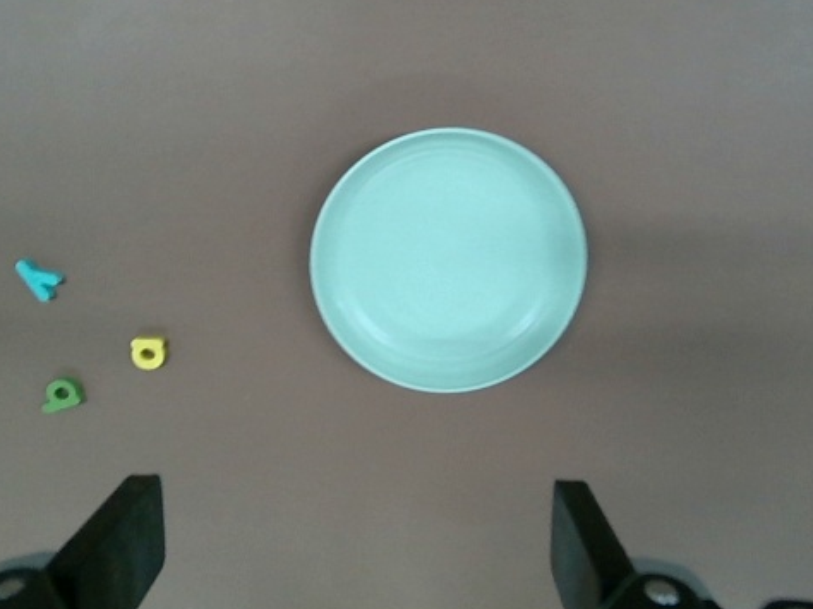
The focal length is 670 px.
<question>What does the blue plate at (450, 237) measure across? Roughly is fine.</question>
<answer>Around 0.20 metres.</answer>
